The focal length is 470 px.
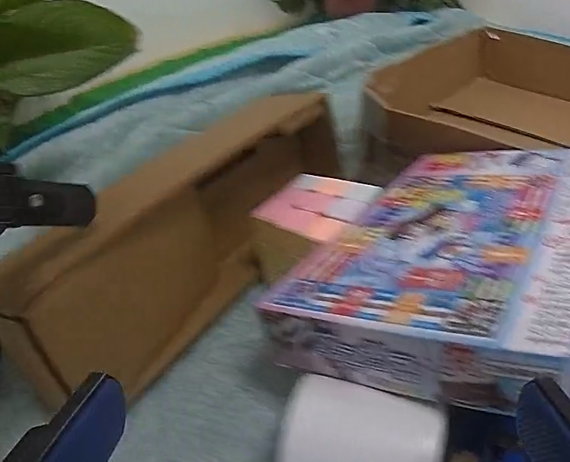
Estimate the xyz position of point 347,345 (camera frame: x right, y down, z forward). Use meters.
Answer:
(0.022, 0.041, 0.164)

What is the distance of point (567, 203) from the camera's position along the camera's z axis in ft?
0.596

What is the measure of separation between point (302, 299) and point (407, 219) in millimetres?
66

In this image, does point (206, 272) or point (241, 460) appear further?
point (206, 272)

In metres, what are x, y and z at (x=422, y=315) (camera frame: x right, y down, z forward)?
(0.046, 0.029, 0.152)

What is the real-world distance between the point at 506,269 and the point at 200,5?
2.761ft

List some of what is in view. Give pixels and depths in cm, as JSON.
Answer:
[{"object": "white roll", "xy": [362, 454], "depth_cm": 15.0}, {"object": "colourful box", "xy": [453, 260], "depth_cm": 17.3}]

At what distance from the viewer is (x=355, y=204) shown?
0.239m

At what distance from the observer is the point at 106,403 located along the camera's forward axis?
0.096 meters

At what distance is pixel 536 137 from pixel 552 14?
64.7 centimetres

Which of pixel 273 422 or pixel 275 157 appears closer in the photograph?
pixel 273 422

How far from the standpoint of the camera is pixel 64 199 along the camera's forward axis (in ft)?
0.577

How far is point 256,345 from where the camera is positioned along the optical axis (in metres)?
0.244

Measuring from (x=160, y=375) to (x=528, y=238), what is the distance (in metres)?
0.189

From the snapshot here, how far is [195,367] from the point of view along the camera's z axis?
0.234m

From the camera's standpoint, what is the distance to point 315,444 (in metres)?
0.156

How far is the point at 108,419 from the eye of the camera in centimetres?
9.5

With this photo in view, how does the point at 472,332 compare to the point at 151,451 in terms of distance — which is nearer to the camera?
the point at 472,332
